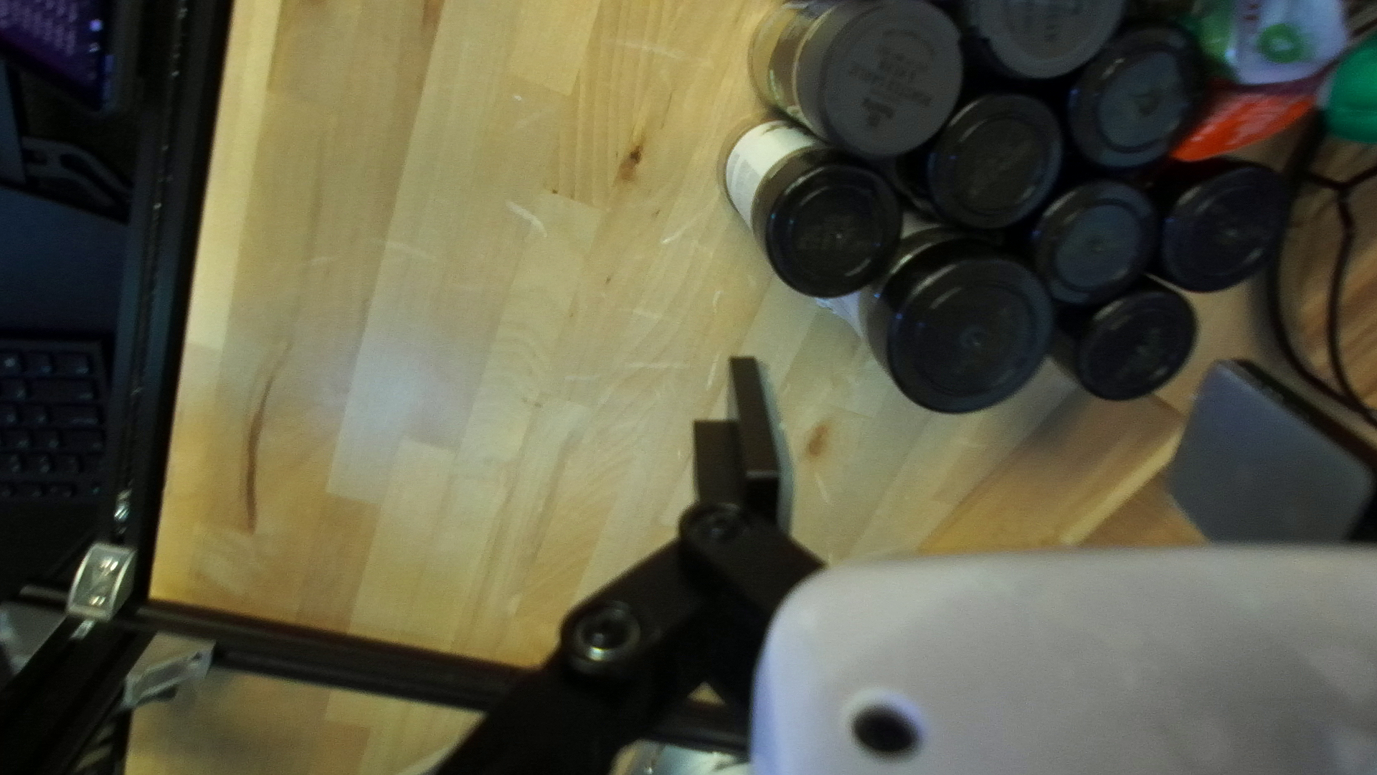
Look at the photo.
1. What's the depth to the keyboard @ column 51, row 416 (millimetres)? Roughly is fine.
541
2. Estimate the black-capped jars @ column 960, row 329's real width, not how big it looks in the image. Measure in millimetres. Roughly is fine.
58
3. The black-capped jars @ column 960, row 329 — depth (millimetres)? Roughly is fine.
234
